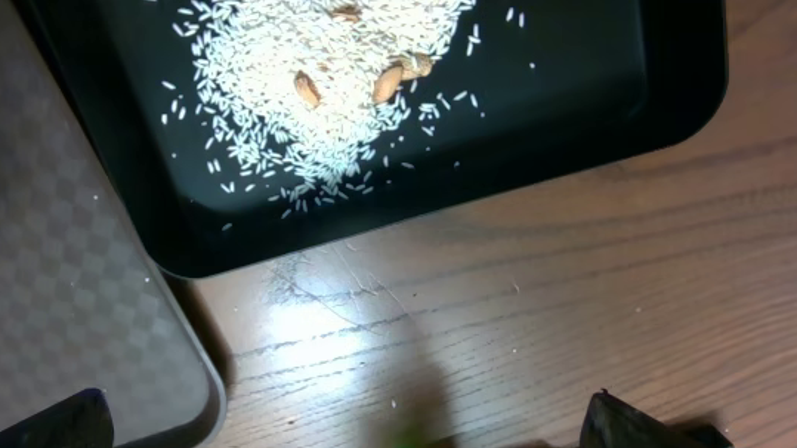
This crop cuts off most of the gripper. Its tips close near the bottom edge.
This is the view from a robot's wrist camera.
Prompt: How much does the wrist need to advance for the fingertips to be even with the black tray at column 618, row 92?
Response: 183mm

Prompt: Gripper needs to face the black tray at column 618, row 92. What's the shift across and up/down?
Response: Right by 140mm, then up by 48mm

